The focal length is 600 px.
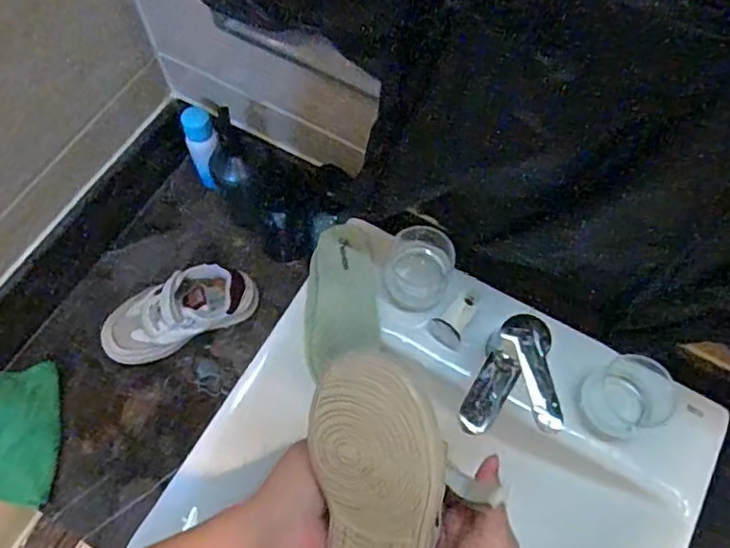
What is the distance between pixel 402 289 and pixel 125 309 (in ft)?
1.219

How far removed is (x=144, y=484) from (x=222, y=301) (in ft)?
0.775

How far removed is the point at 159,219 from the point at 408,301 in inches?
16.28

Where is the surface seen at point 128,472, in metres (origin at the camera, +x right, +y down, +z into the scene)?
(-0.287, 0.241, 0.724)

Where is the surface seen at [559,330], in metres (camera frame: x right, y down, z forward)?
(0.209, 0.060, 0.641)

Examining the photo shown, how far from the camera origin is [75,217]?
2.535 feet

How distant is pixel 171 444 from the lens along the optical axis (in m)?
0.737

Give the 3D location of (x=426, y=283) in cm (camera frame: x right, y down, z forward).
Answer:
(6.8, 1.0, 65.5)

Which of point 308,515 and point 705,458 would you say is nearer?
point 308,515

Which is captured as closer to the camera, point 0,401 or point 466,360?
point 466,360

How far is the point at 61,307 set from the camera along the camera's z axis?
80.4 centimetres

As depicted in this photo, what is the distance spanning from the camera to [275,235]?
0.803 metres

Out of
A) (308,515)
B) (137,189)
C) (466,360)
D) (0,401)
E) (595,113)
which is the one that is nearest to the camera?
(308,515)

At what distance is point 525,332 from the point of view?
0.562 meters

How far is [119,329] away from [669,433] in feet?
2.112

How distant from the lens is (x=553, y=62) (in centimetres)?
57.4

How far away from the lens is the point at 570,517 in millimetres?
624

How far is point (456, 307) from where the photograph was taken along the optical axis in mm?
650

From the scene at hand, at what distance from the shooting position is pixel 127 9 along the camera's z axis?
689 millimetres

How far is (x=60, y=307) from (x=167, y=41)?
377 mm

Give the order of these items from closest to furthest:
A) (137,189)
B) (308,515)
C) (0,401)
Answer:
(308,515)
(0,401)
(137,189)

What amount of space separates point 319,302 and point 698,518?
1.462ft

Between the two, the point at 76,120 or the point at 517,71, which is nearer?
the point at 517,71
